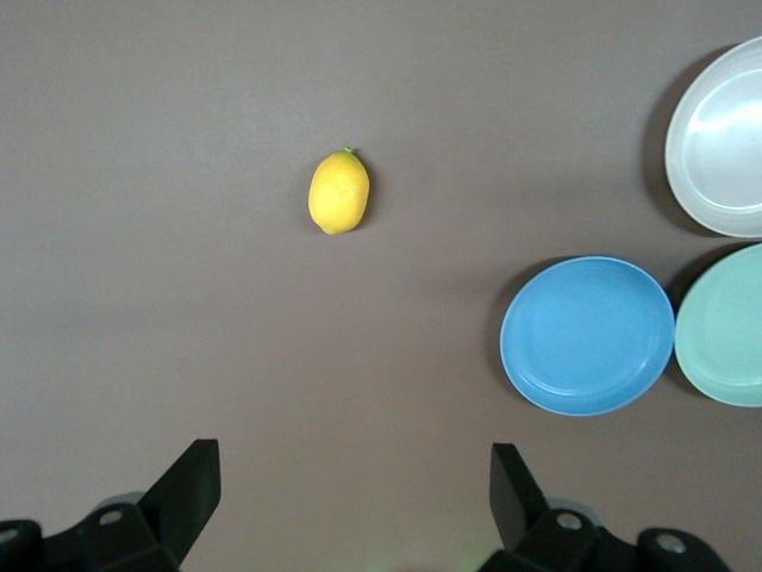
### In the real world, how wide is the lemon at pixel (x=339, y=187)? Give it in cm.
6.1 cm

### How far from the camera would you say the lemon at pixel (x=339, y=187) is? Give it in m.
0.472 m

